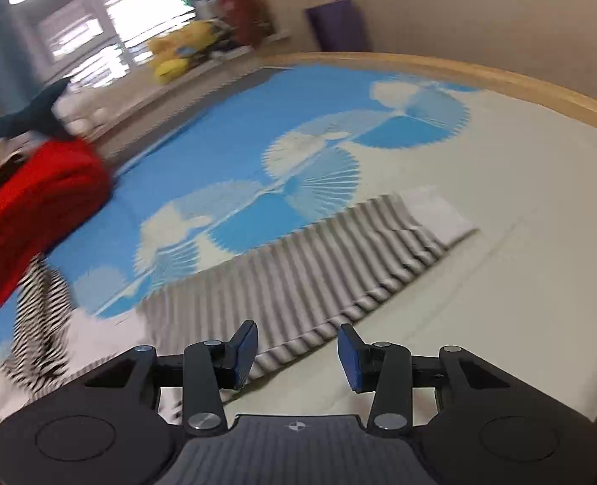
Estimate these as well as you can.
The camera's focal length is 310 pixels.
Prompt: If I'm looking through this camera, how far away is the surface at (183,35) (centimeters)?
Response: About 113.1 cm.

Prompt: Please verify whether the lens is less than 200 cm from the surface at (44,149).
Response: yes

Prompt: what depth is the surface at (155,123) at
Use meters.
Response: I'd say 1.173 m.

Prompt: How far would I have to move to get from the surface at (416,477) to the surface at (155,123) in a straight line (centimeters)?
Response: Best guess: 140.2 cm.

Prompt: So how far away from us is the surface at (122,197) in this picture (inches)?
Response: I'd say 29.8 in.

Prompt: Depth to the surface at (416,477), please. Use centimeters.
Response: About 3.9 cm.

